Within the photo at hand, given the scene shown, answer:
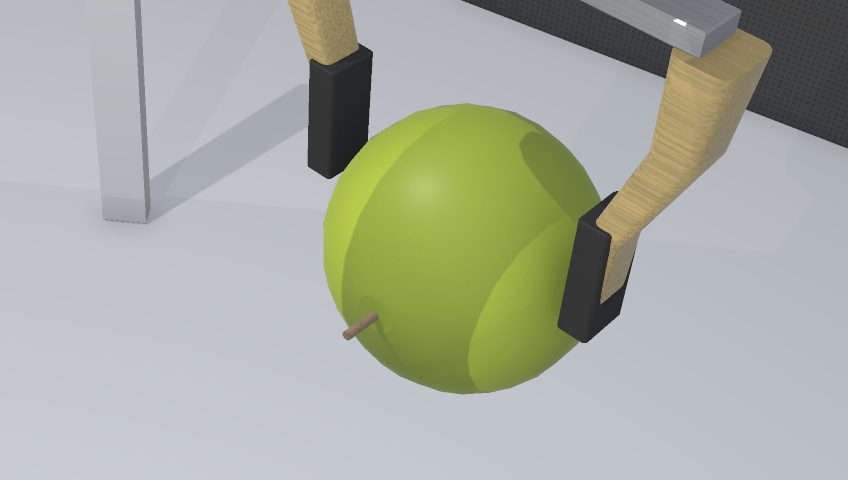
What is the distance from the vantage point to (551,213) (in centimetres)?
31.2

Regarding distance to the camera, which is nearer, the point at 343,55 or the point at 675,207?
the point at 343,55

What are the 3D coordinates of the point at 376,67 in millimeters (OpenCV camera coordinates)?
(-83, -303, 2304)

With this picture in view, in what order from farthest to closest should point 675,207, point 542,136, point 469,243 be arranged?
1. point 675,207
2. point 542,136
3. point 469,243

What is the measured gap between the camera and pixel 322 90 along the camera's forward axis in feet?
1.08

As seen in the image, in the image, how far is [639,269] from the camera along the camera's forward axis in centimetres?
195.3

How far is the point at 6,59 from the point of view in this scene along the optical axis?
2214 millimetres

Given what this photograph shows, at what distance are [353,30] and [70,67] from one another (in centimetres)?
198.5

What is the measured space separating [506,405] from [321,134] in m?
1.41

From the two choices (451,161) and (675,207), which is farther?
(675,207)

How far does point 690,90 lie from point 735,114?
1.4 cm

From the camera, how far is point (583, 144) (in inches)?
86.04

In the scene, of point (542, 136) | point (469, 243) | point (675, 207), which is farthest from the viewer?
point (675, 207)

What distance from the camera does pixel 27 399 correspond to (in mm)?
1647

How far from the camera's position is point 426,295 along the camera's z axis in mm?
310

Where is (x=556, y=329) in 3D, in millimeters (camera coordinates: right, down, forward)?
(32, 22, 319)

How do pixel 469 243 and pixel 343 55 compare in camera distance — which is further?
pixel 343 55

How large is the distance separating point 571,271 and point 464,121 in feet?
0.16

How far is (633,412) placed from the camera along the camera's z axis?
1.73m

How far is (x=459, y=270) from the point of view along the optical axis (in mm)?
306

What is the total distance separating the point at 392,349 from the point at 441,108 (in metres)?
0.06

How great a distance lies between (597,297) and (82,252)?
165.1 cm

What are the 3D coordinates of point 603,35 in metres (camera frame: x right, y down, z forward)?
(0.326, -0.372, 2.387)
